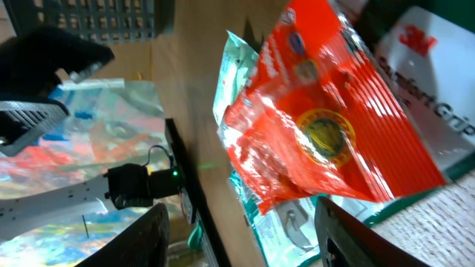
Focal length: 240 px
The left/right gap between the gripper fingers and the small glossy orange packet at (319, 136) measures 4.1 cm right.
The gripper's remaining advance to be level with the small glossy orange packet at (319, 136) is 3.4 cm.
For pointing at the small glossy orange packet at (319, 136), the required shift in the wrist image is up.
